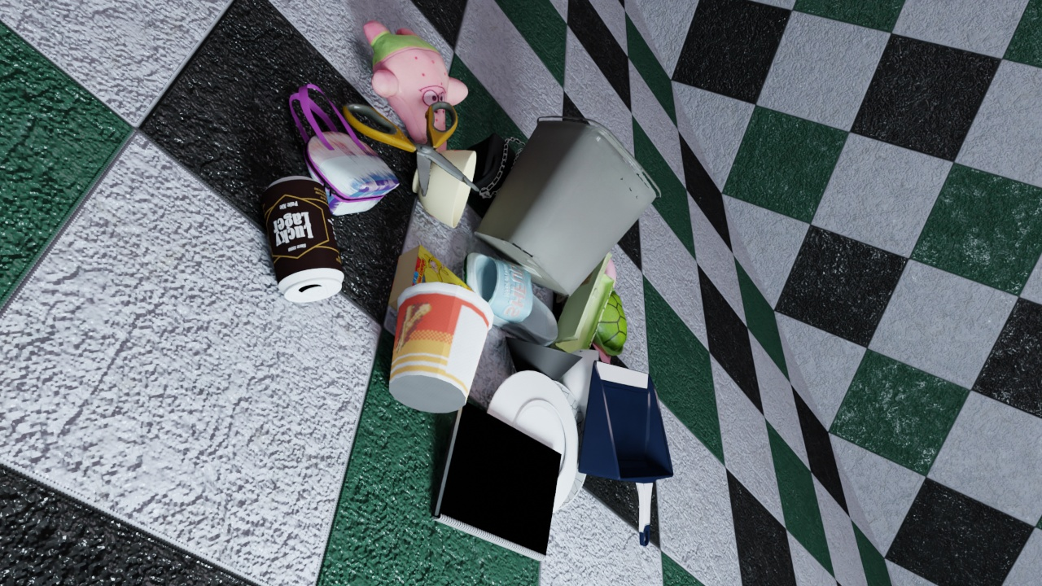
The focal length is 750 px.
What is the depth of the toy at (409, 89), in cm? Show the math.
Edge pixels: (369, 21), (425, 142)
True size ≈ 20.6 cm
Size in pixels = √((425 − 369)² + (142 − 21)²) = 133 px
Depth = focal length × true size / size in pixels = 750 × 20.6 / 133 = 116.2 cm
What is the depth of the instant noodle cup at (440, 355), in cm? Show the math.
Edge pixels: (439, 282), (439, 413)
True size ≈ 16.2 cm
Size in pixels = 413 − 282 = 131 px
Depth = focal length × true size / size in pixels = 750 × 16.2 / 131 = 92.7 cm
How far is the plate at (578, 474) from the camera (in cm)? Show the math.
Edge pixels: (562, 382), (569, 503)
True size ≈ 18.0 cm
Size in pixels = √((569 − 562)² + (503 − 382)²) = 121 px
Depth = focal length × true size / size in pixels = 750 × 18.0 / 121 = 111.6 cm
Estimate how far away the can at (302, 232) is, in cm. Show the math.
Edge pixels: (289, 176), (315, 301)
True size ≈ 14.3 cm
Size in pixels = √((315 − 289)² + (301 − 176)²) = 128 px
Depth = focal length × true size / size in pixels = 750 × 14.3 / 128 = 83.8 cm
